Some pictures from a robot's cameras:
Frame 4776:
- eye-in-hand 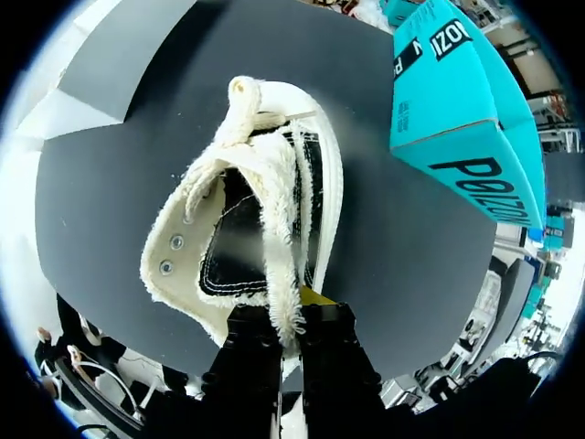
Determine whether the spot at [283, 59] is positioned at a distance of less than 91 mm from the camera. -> no
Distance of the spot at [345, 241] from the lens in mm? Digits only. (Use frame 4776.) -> 219
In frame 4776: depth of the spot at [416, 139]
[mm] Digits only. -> 161
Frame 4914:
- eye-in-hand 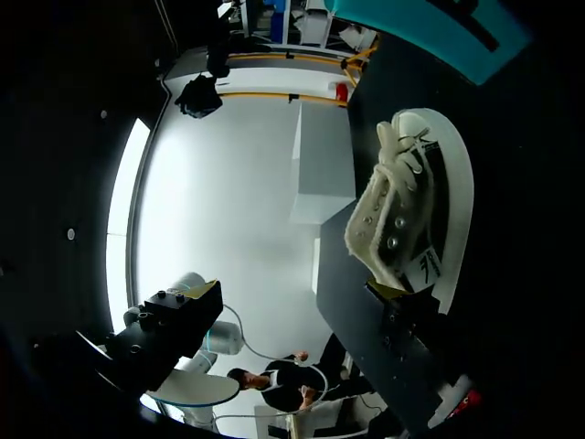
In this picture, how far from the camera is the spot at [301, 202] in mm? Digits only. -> 503
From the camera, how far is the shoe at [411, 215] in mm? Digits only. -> 140
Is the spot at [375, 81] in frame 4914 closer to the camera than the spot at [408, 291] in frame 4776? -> no
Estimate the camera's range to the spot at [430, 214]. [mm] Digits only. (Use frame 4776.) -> 235
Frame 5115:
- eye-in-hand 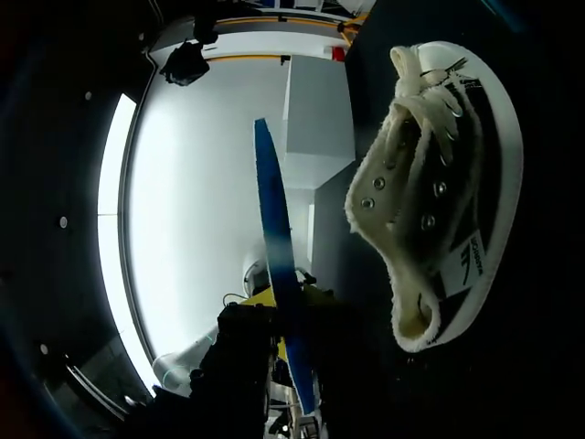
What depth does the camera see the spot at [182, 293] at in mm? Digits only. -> 1597
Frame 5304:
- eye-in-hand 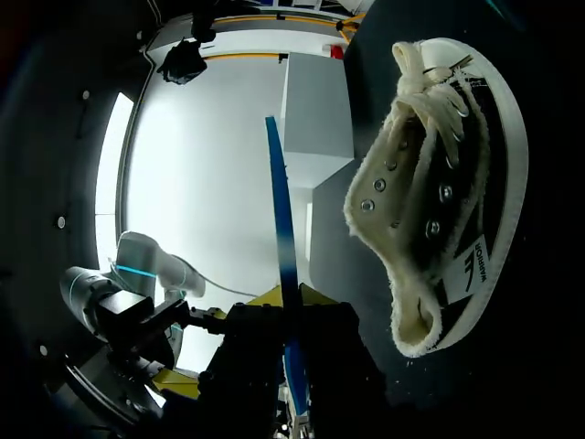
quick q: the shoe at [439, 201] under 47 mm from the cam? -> no
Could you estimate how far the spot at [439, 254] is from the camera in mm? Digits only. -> 70
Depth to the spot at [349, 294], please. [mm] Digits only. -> 354
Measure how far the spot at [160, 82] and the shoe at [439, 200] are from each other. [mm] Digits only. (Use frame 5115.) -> 2661
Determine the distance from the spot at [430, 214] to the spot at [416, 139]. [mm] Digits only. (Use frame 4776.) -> 129
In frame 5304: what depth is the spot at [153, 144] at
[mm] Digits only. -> 1468
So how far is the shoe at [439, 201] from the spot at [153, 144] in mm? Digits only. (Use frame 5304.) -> 2170
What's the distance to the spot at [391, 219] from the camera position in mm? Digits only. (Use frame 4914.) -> 143
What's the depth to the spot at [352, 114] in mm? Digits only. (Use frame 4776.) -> 207
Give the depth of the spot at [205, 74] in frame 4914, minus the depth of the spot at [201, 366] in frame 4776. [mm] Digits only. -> 1397
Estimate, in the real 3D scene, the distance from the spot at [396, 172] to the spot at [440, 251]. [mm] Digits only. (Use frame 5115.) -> 74
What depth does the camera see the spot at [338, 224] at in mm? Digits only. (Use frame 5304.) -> 447
